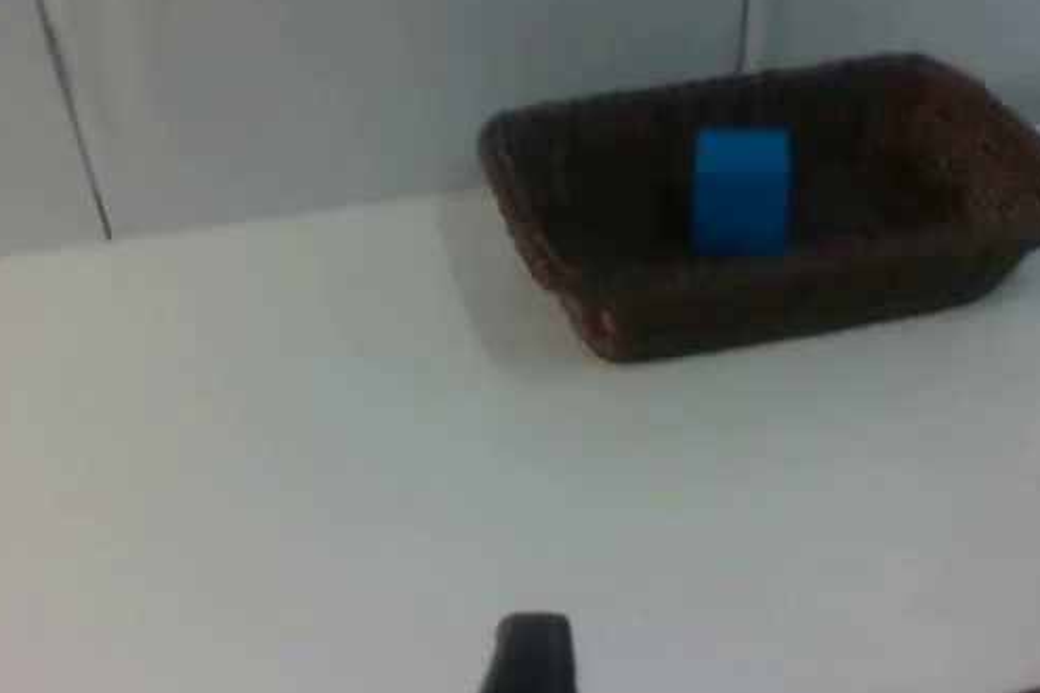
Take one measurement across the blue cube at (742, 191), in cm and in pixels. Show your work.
True size ≈ 4.9 cm
Edge pixels: (694, 189), (789, 193)
Apparent size = √((789 - 694)² + (193 - 189)²) = 95 px
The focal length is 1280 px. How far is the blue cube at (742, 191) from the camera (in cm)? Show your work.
Distance = focal length × true size / apparent size = 1280 × 4.9 / 95 = 66.0 cm
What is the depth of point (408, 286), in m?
0.730
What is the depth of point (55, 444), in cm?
63.8
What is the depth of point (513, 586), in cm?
55.3
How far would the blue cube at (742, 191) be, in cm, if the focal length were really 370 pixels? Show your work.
Distance = focal length × true size / apparent size = 370 × 4.9 / 95 = 19.1 cm
